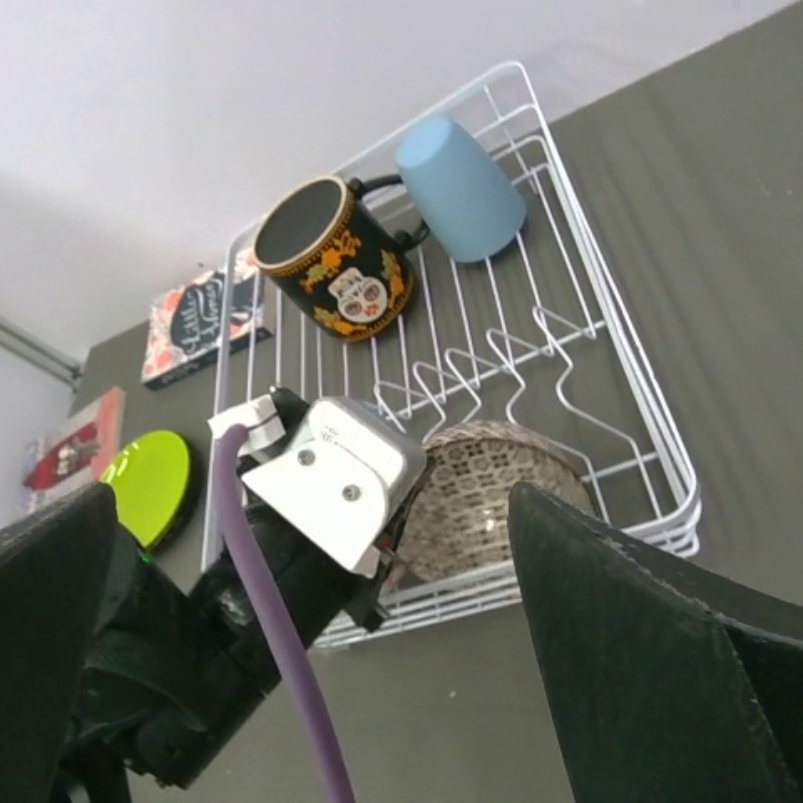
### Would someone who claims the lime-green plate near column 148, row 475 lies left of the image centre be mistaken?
No

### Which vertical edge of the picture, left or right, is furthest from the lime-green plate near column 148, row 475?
Right

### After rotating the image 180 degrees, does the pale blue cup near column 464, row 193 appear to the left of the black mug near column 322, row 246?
Yes

